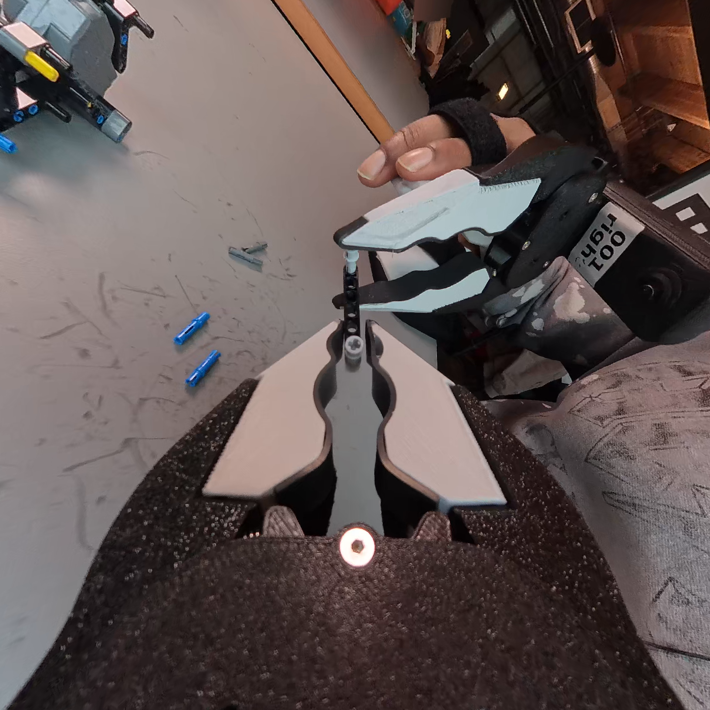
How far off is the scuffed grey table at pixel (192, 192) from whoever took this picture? That's 201 mm.
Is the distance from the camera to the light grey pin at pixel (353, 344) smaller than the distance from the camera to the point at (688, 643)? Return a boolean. True
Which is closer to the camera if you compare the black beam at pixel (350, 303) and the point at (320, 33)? The black beam at pixel (350, 303) is closer.
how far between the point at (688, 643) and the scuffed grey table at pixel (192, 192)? It's about 392 mm.
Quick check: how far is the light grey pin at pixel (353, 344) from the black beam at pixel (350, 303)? I get 22 mm.
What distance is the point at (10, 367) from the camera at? Looks like 109 mm.
